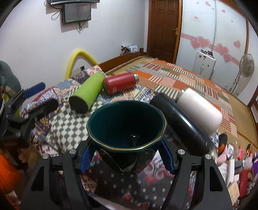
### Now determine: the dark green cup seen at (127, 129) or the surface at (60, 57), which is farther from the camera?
surface at (60, 57)

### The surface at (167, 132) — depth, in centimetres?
23.0

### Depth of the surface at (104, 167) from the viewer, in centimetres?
16.8

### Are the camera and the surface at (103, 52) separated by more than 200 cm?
no

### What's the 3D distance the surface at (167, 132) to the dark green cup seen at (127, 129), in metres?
0.138

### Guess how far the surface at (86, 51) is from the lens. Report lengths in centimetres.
118.9

